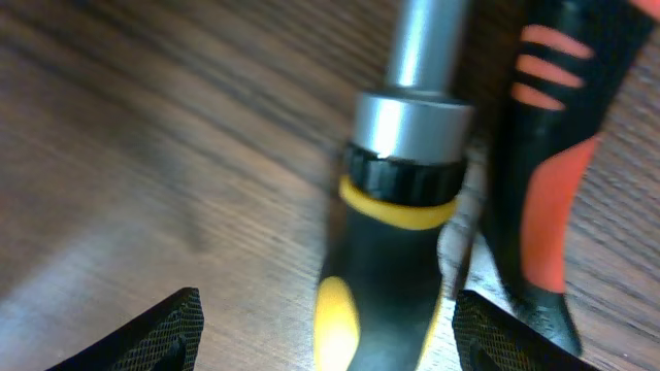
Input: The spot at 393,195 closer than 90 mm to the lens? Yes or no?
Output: Yes
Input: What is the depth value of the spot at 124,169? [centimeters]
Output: 9.8 cm
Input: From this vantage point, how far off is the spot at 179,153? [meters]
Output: 0.093 m
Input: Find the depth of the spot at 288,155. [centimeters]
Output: 8.8 cm
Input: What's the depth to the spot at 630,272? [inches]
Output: 3.5 in
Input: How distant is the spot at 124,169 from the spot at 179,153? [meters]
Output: 0.020 m
